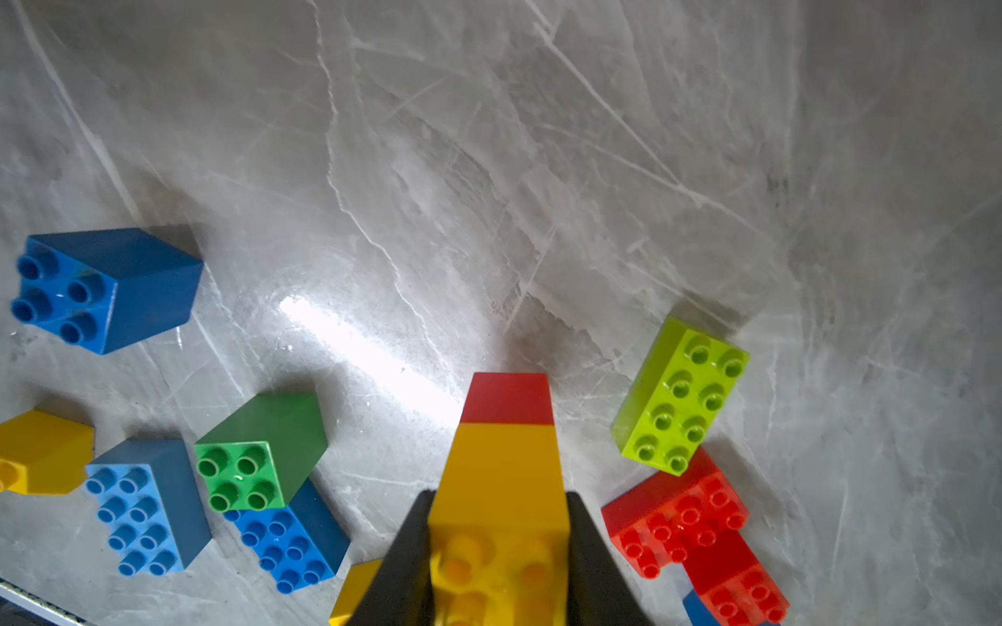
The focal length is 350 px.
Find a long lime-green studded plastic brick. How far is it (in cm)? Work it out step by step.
Pixel: (694, 368)
Edge pixels: (642, 462), (709, 336)
Span in the image = √((709 - 642)² + (462 - 336)²) = 143 px
True span ≈ 6.2 cm
Distance from the camera = focal length · true span / span in the image = 350 · 6.2 / 143 = 15.2 cm
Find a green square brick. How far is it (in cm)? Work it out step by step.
Pixel: (259, 455)
Edge pixels: (255, 397), (267, 508)
Span in the image = √((267 - 255)² + (508 - 397)²) = 112 px
True span ≈ 5.0 cm
Distance from the camera = focal length · true span / span in the image = 350 · 5.0 / 112 = 15.6 cm
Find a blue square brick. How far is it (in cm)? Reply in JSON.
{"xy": [141, 481], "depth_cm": 16.9}
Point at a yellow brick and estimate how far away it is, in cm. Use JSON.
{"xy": [360, 572], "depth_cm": 20.5}
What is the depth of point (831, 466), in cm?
19.0
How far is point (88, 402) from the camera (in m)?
0.182
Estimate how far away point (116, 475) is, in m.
0.171
